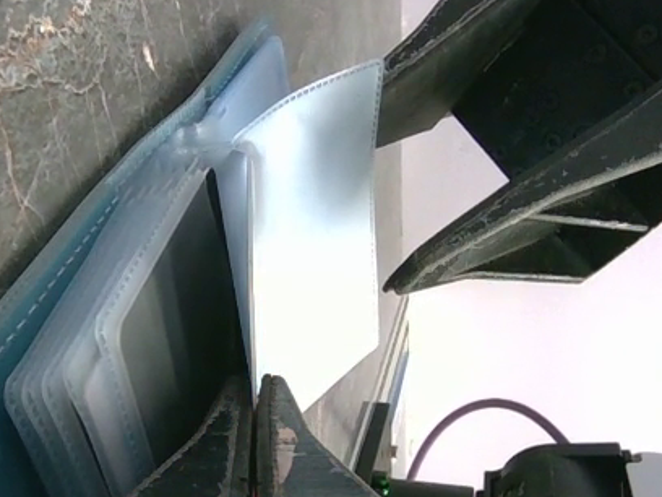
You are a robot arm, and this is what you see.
What's the depth to point [101, 468] (inches)? No need to be exact.
4
which of point [253, 403] and point [15, 434] does the camera see from farther away
point [253, 403]
Distance of point [15, 434] relative to point [477, 57] (inches)? No need to be exact.
7
